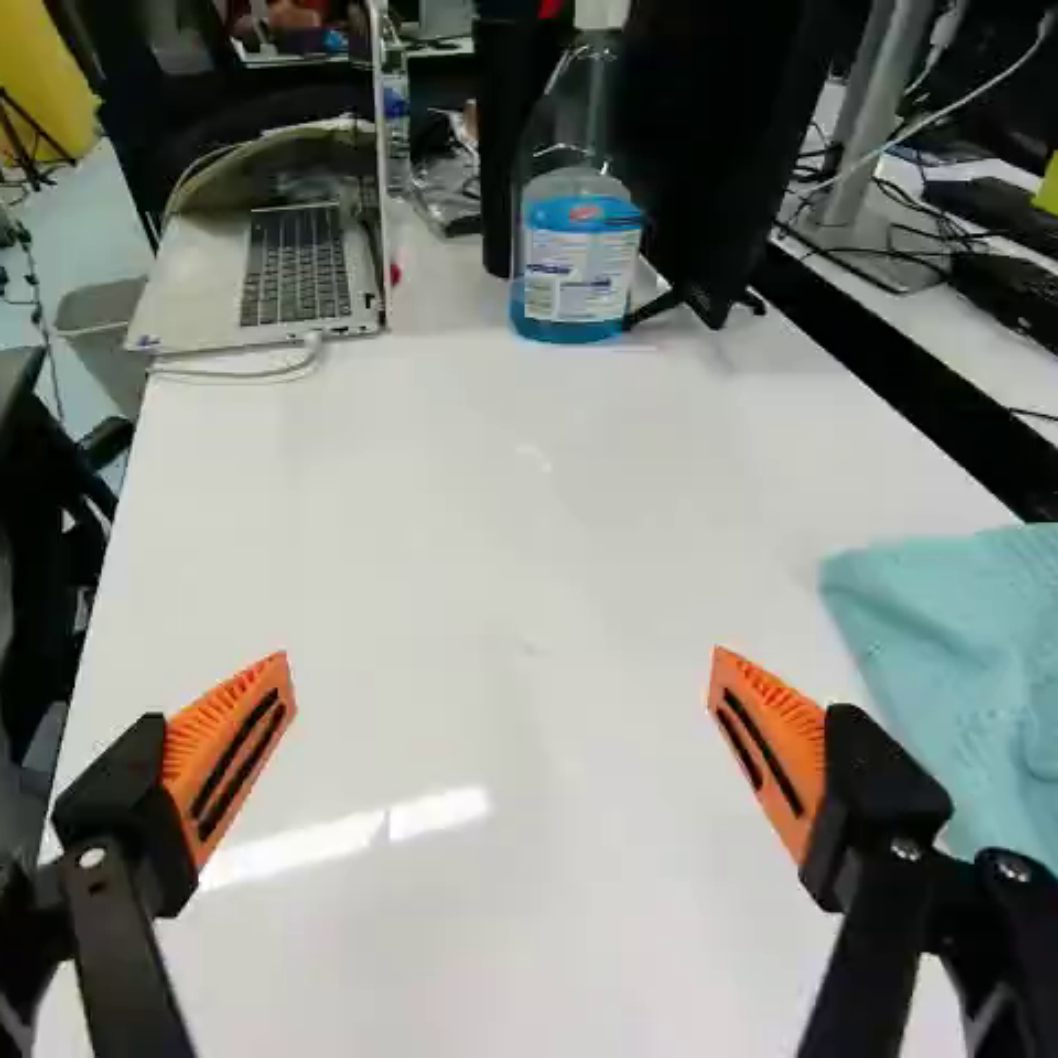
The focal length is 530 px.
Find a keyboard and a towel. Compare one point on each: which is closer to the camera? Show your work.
Keyboard: pixel (296, 270), depth ≈ 54.4 cm
Towel: pixel (1021, 651), depth ≈ 26.0 cm
Depths: 26.0 < 54.4
Closer to the camera: towel
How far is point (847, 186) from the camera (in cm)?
59.7
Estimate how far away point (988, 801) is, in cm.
22.9
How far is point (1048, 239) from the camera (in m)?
0.614
